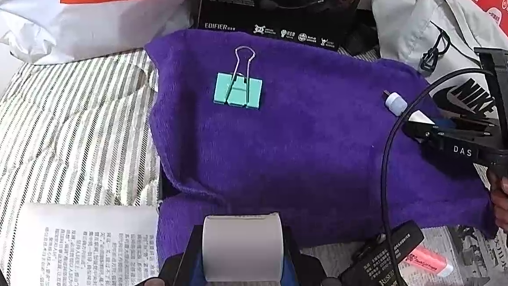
### Down or up: in the picture, where is the purple towel at pixel (305, 155) compared with the white roll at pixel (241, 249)?
up

### hey, quick one: if someone slid the purple towel at pixel (305, 155) over to the white roll, would it be getting closer to the camera or farther from it?
closer

### Is the 0.55 in finger gap wide enough to fit the white roll? (Y/N)
N

